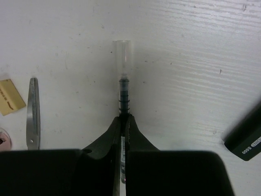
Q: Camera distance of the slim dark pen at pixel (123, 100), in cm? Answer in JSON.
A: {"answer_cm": 13.8}
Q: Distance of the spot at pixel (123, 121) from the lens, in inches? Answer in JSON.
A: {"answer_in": 5.1}
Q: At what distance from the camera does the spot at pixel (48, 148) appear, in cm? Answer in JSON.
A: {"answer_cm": 18.1}
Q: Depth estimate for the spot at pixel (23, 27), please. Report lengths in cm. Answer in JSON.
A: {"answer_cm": 14.2}
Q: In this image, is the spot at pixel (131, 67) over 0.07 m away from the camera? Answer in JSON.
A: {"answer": true}
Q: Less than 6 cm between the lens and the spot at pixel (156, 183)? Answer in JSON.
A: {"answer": true}
